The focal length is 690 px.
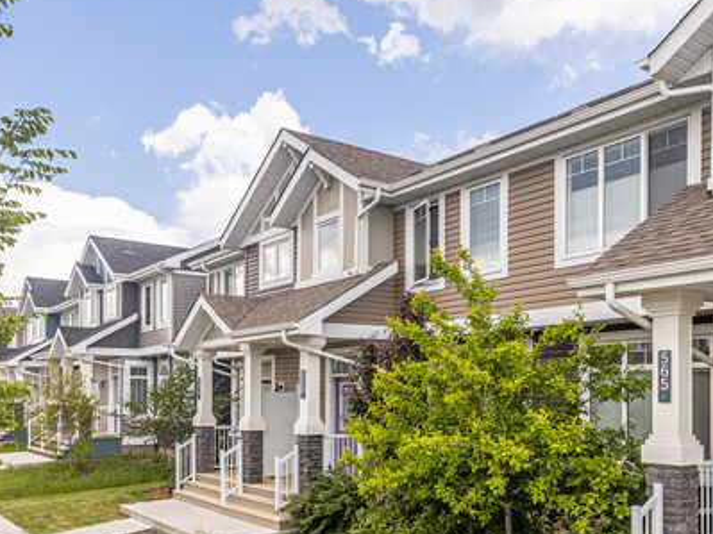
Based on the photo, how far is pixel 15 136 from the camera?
234 inches

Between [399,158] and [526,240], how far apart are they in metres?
6.05

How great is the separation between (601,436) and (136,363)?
2034cm

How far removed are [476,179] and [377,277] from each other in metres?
2.51

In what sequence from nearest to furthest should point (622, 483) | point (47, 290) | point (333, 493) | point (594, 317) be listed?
point (622, 483)
point (594, 317)
point (333, 493)
point (47, 290)

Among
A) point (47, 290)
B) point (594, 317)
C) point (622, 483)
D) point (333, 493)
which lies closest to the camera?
point (622, 483)

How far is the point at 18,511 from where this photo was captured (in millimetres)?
13656

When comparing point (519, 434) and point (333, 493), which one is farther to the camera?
point (333, 493)

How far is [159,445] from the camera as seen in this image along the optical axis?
660 inches

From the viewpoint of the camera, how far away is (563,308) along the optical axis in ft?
30.7

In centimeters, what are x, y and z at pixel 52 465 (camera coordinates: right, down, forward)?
(-856, 563, 1967)

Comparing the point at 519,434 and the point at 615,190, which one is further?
the point at 615,190

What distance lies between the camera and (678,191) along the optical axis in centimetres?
828

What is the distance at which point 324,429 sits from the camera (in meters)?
11.6

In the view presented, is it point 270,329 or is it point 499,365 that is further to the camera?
point 270,329

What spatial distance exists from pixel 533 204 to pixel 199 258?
14.9 meters

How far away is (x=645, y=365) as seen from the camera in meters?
8.58

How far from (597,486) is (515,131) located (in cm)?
616

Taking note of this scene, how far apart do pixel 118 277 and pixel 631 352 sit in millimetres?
20985

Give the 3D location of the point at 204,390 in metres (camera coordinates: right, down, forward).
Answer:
(-3.21, 2.63, 14.68)

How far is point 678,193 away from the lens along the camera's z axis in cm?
812

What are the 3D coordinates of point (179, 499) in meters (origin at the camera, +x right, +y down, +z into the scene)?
(-3.52, 4.64, 13.70)

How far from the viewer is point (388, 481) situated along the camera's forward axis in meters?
7.54
